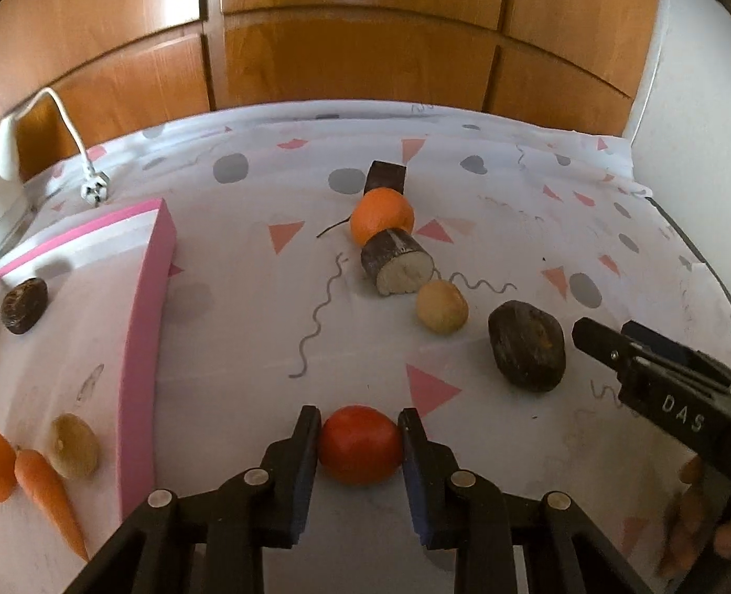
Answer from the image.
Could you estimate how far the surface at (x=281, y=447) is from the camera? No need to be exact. around 0.08 metres
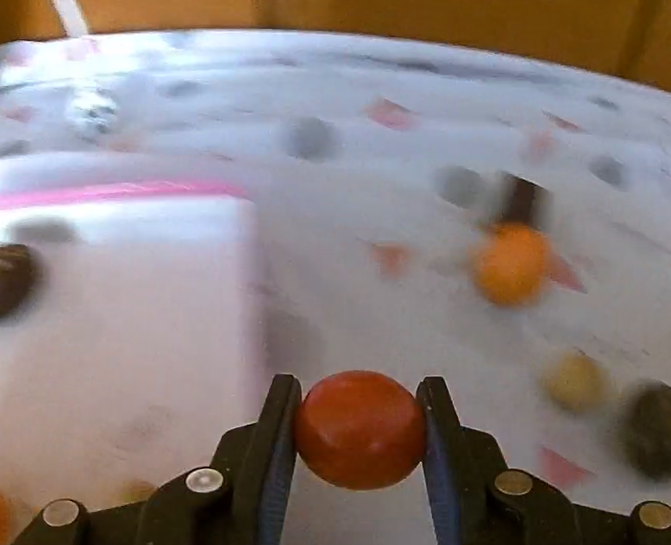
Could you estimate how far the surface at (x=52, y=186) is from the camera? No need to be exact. around 0.25 metres
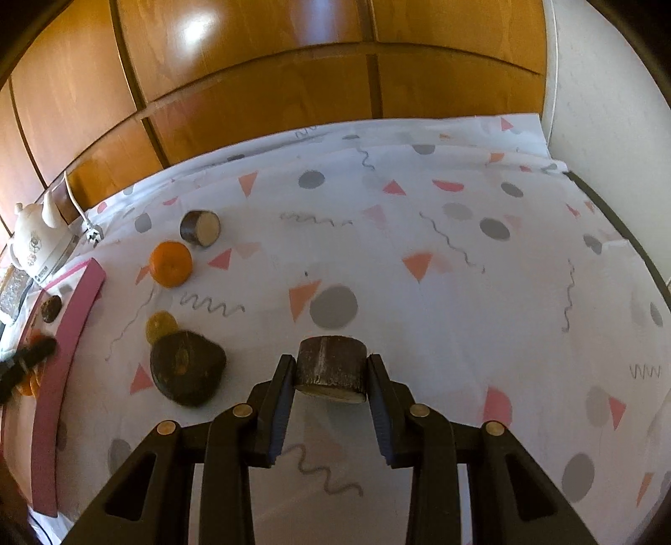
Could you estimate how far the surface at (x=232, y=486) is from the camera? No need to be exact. around 0.04 metres
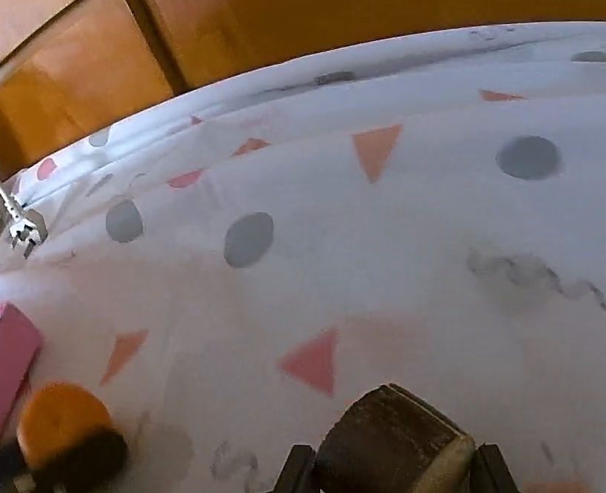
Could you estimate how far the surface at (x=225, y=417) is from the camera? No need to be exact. around 0.16 metres
